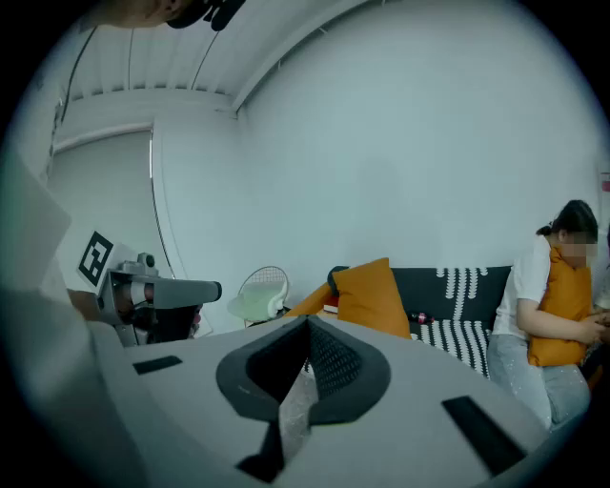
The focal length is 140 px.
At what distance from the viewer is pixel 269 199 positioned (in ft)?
5.140

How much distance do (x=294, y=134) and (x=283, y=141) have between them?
0.158 m

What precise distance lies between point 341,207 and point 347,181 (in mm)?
193

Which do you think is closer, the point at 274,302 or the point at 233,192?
the point at 274,302

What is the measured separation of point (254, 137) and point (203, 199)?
0.987 meters

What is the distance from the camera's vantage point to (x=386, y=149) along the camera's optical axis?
0.730m

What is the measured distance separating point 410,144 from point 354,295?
3.158 ft

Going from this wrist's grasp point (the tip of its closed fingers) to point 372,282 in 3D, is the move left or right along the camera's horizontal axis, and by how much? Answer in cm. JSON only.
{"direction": "right", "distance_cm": 40.1}

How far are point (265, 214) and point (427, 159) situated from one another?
5.271 ft

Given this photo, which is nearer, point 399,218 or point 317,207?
point 399,218

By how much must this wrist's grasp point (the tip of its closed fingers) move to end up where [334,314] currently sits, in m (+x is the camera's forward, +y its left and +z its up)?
(0.840, -0.202, -0.444)

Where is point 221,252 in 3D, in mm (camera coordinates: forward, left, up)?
(1353, 872, -86)

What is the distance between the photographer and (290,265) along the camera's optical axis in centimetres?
160.6

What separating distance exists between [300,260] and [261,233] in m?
0.706

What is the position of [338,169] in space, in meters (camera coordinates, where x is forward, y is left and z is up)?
(0.974, -0.238, 0.548)

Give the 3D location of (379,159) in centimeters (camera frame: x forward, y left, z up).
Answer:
(77.6, -46.4, 53.3)

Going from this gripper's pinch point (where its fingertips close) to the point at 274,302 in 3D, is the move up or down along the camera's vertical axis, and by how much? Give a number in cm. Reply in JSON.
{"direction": "down", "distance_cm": 38.8}

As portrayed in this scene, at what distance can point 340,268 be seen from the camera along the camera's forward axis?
1160 millimetres

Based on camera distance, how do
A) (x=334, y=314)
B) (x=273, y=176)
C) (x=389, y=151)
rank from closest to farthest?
(x=389, y=151)
(x=334, y=314)
(x=273, y=176)

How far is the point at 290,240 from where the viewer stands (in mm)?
1506

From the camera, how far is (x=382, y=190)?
823mm

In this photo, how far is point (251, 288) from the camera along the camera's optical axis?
50.58 inches

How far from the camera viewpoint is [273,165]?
4.588 feet

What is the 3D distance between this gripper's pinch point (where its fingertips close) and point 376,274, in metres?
0.858

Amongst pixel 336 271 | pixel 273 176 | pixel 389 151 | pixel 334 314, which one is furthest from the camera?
pixel 273 176

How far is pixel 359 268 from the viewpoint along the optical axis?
91.9 centimetres
